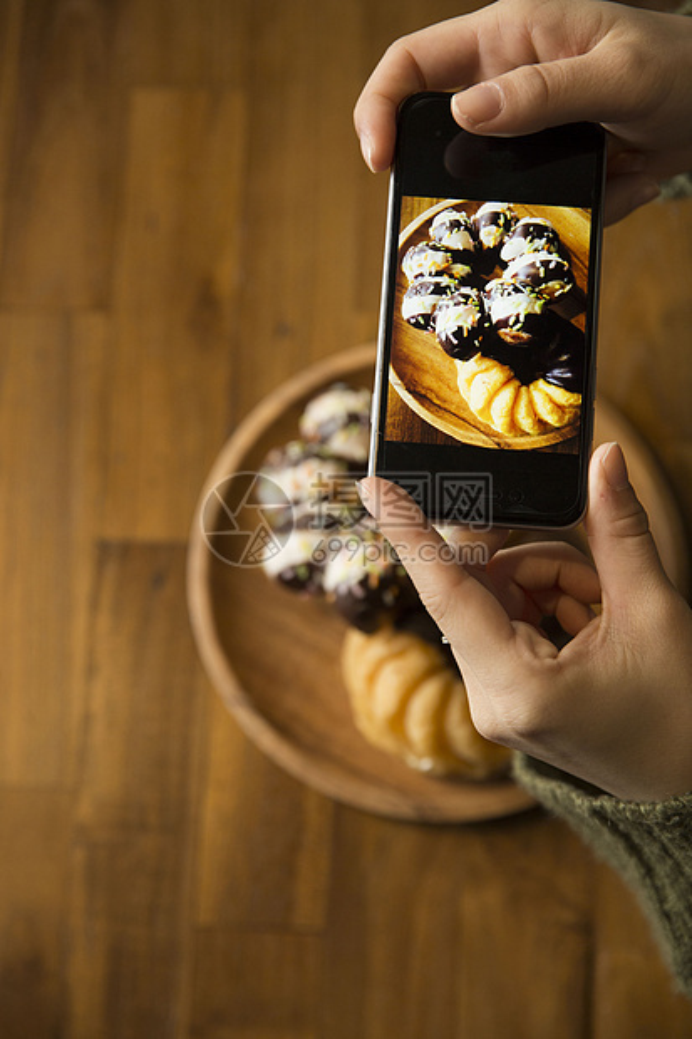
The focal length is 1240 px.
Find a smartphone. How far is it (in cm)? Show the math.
Location: (490, 320)
Opposite edges: (449, 96), (486, 525)
Size in the image = sqrt((486 - 449)^2 + (525 - 96)^2) = 431 px
Real size: about 12.1 cm
Distance from the camera = focal length * real size / size in the image = 1240 * 12.1 / 431 = 34.8 cm
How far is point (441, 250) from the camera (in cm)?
35.1
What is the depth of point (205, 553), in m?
0.471
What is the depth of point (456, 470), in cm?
34.5
